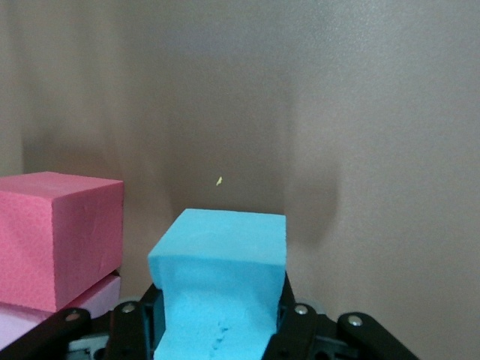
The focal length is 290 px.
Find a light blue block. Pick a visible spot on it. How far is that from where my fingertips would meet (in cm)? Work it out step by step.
Where the fingertips would meet: pixel (224, 293), depth ~ 16.4 cm
Light blue block: pixel (217, 262), depth ~ 12.3 cm
Ahead = object depth - fingertip depth = 12.3 - 16.4 = -4.1 cm
Right of the fingertips ~ 0.0 cm
Down from the fingertips ~ -2.9 cm
Straight-line distance = sqrt(ahead**2 + right**2 + down**2) = sqrt((-4.1)**2 + 0.0**2 + (-2.9)**2) = 5.0 cm
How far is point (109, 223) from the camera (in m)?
0.18
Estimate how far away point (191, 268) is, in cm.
12.5
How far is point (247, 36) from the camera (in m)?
0.17
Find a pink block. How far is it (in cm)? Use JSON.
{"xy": [61, 220], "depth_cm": 14.1}
